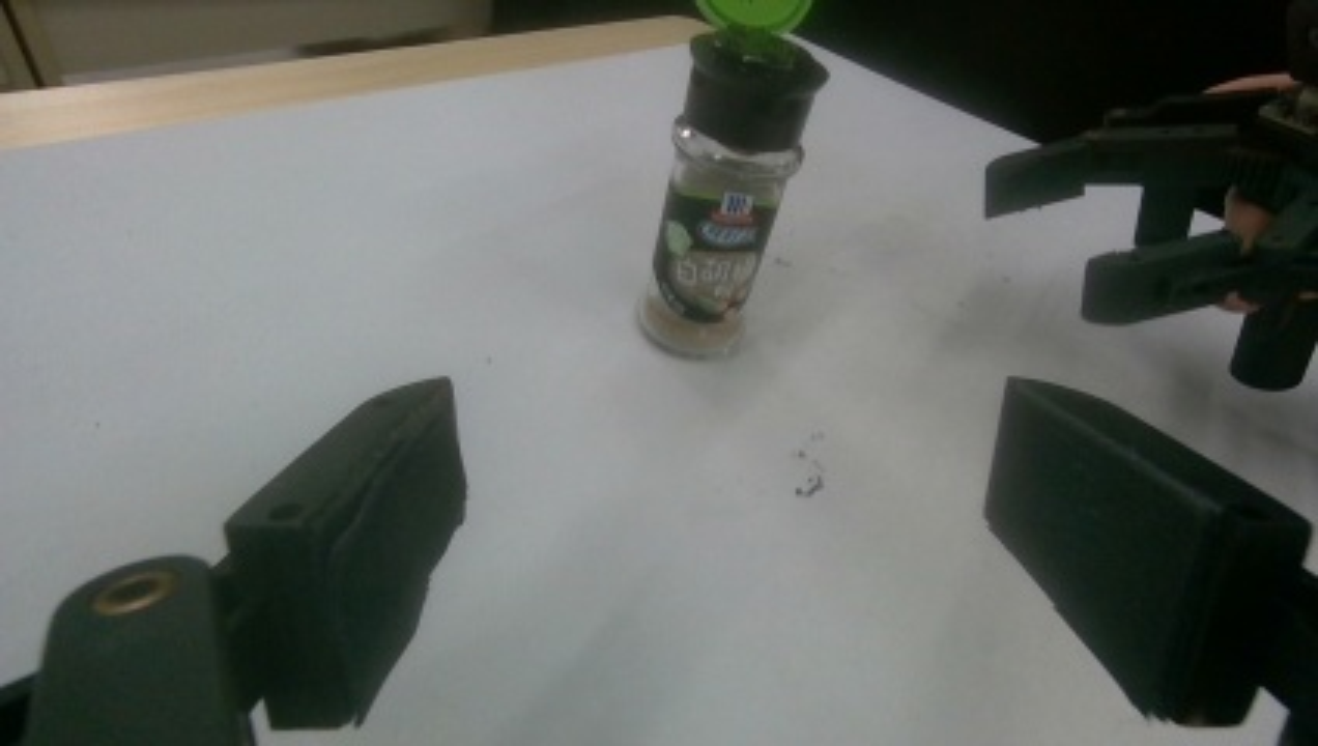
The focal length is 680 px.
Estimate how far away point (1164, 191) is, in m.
0.260
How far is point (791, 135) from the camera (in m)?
0.197
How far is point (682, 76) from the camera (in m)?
0.470
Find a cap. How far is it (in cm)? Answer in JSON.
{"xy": [756, 79], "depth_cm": 18.5}
